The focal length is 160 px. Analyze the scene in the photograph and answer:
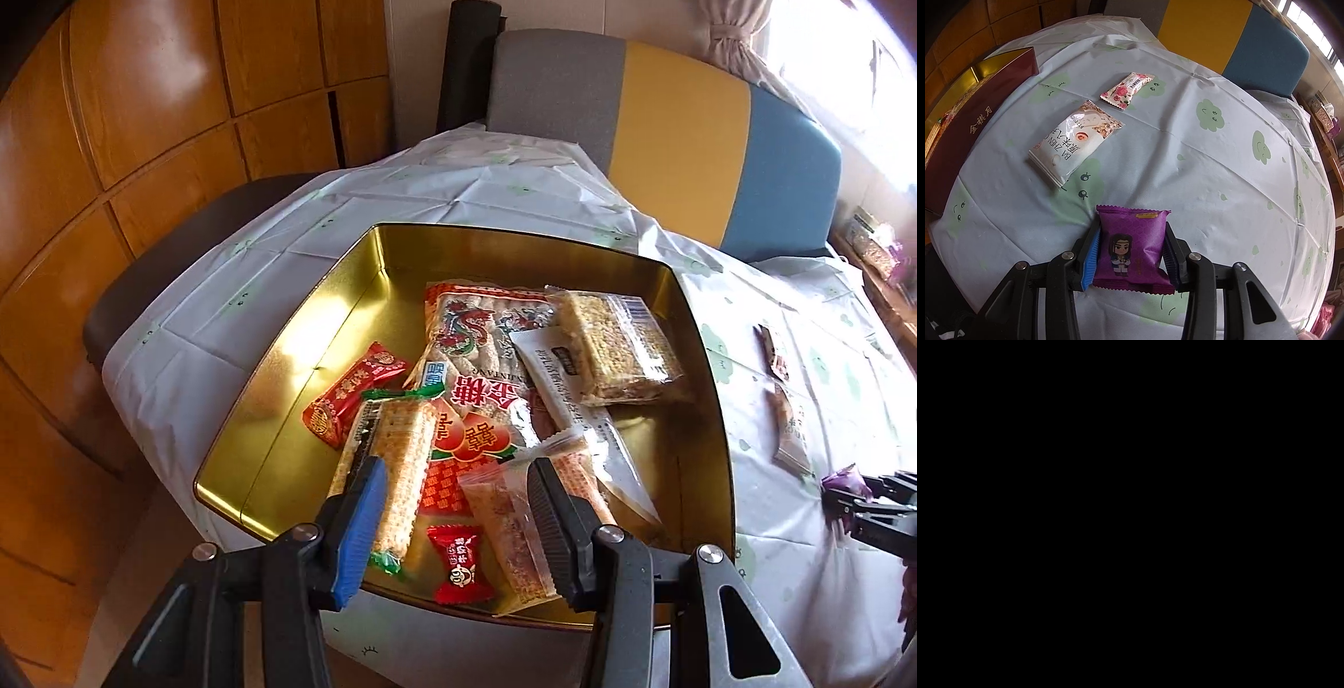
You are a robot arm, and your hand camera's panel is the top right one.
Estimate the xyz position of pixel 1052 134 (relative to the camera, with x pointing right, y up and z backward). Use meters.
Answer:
(-0.068, 0.042, -0.123)

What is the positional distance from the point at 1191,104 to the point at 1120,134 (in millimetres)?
113

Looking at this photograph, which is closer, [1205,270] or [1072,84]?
[1205,270]

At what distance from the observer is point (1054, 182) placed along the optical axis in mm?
119

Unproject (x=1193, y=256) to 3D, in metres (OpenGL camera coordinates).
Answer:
(0.036, -0.042, -0.080)

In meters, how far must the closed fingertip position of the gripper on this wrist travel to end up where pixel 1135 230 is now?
0.030

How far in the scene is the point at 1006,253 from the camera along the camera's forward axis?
0.096 m

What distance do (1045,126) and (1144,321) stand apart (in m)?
0.202

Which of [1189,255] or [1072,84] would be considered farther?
[1072,84]

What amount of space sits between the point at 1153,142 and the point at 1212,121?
0.098m

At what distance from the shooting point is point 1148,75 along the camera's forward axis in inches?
7.44

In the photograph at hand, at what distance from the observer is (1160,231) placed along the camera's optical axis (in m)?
0.103

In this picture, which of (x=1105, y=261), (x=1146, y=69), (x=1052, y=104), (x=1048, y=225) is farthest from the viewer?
(x=1146, y=69)

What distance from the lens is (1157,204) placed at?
0.132 metres

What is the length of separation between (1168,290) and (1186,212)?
6.8 cm

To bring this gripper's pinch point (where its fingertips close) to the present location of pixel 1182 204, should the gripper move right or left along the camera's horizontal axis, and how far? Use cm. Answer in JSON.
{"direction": "right", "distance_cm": 4.4}

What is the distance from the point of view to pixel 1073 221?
117mm

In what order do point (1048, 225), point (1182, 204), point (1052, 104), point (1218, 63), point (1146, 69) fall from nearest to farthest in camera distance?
point (1048, 225), point (1182, 204), point (1052, 104), point (1146, 69), point (1218, 63)

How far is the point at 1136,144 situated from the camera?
0.495 feet

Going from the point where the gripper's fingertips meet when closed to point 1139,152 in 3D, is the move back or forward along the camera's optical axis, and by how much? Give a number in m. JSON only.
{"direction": "forward", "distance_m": 0.019}

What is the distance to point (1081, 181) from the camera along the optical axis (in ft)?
0.427

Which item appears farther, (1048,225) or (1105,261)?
(1048,225)

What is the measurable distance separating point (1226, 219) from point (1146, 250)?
9.3 cm

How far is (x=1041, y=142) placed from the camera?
0.401 ft

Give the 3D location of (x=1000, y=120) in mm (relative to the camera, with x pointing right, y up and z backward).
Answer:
(-165, 79, -143)

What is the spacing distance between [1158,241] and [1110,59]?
269 millimetres

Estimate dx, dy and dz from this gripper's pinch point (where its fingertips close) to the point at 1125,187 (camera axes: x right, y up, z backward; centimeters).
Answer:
(-0.5, 3.2, -0.4)
